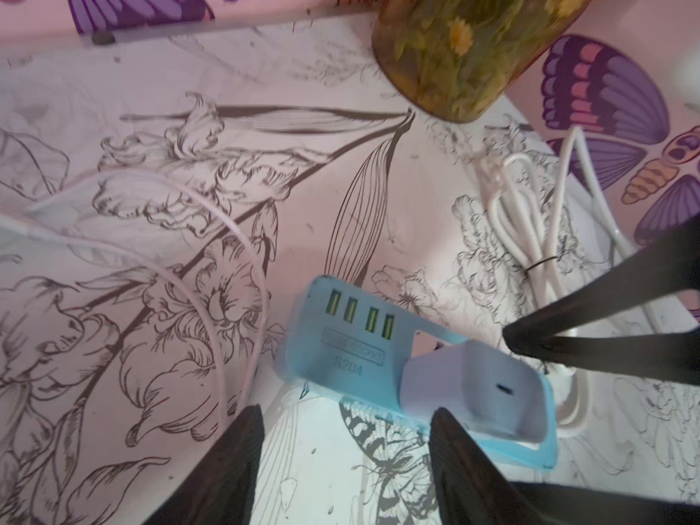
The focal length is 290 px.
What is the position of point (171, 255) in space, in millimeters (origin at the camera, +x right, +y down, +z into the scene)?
(-95, -3, 157)

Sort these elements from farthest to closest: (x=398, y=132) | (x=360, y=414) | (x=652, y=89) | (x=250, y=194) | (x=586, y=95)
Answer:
(x=586, y=95)
(x=652, y=89)
(x=398, y=132)
(x=250, y=194)
(x=360, y=414)

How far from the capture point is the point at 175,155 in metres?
0.177

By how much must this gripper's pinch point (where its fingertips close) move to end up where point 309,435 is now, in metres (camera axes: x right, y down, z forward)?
(-0.020, 0.033, 0.055)

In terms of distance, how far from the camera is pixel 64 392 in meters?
0.123

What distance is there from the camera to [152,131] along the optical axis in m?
0.177

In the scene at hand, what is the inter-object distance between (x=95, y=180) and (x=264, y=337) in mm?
119

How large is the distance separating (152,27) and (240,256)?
0.640ft

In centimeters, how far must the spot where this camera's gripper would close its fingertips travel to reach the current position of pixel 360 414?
7.4

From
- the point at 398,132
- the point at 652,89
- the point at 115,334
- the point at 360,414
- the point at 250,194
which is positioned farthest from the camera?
the point at 652,89

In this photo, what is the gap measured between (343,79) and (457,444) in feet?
0.884

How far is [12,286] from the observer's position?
129 mm

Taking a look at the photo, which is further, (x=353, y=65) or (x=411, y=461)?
(x=353, y=65)

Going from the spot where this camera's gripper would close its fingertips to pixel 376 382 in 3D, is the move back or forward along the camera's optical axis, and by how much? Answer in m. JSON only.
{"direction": "forward", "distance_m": 0.045}

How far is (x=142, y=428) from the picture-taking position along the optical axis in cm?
12.8

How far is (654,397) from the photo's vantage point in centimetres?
25.8

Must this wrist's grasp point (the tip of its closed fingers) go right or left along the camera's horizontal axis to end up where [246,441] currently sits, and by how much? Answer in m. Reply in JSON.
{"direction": "left", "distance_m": 0.028}

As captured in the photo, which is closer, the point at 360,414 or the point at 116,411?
the point at 116,411

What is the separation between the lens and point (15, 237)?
135 millimetres

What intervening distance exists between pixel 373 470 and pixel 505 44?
0.298m

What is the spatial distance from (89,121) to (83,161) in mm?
26

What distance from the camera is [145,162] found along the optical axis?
0.169 metres

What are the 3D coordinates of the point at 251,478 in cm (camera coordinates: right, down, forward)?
(-2.9, 5.9, 8.6)

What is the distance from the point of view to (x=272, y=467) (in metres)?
0.141

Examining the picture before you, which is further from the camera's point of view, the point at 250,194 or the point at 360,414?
the point at 250,194

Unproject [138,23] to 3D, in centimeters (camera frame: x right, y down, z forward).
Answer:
(-16.0, -17.0, 21.9)
